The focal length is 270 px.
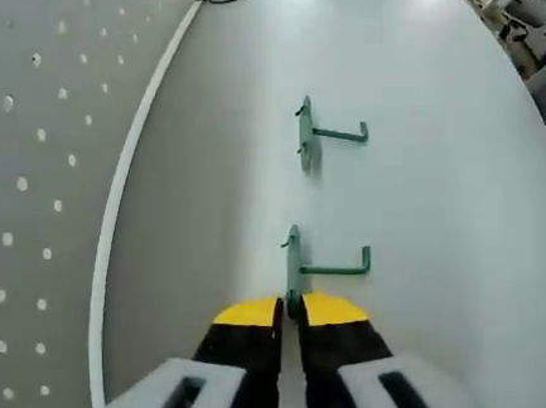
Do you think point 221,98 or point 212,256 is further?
point 221,98

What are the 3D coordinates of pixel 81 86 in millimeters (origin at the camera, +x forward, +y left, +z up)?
(110, 109, 61)

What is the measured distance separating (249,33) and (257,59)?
0.043 metres

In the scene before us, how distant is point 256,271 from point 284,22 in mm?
215

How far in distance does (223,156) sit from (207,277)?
0.239 feet

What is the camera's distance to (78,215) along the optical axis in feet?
0.399

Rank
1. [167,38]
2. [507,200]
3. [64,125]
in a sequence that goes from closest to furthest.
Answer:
[64,125]
[507,200]
[167,38]

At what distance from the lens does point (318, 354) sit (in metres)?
0.066

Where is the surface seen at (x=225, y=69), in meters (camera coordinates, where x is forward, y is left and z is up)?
(0.188, 0.039, 0.104)

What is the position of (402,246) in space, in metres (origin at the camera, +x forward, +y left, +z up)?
(0.130, -0.069, -0.024)

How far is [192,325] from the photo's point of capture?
12.9 cm

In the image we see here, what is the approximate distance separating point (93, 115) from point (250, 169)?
10.3 centimetres

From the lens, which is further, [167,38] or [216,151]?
[167,38]

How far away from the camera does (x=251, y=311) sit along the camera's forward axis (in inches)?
3.78

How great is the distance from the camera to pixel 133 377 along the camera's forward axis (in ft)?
0.389

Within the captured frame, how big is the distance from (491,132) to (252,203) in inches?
7.13

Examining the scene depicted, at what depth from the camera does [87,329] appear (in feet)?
0.390

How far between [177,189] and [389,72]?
0.571 ft

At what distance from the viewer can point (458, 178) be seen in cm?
13.8

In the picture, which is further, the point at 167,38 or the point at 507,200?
the point at 167,38

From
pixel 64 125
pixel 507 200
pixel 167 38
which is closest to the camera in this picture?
pixel 64 125

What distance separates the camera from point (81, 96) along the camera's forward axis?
4.40 inches

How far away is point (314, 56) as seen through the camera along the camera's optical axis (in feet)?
0.603
